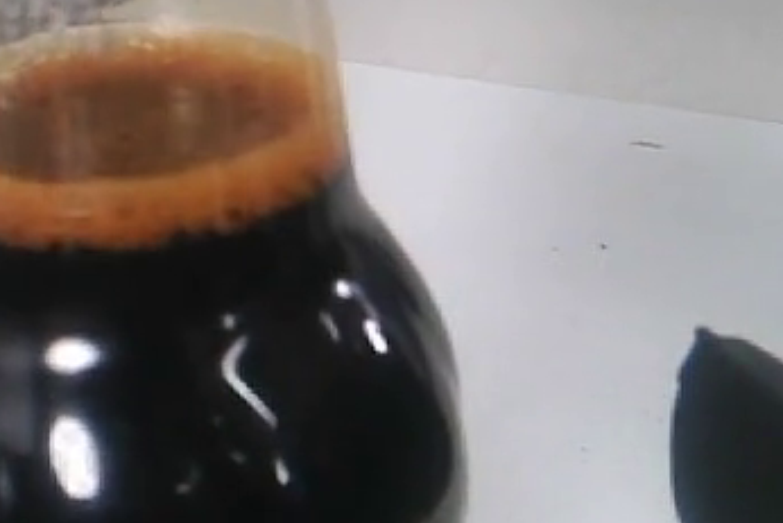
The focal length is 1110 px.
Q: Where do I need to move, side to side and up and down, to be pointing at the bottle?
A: 1.0 cm left, 1.9 cm up.
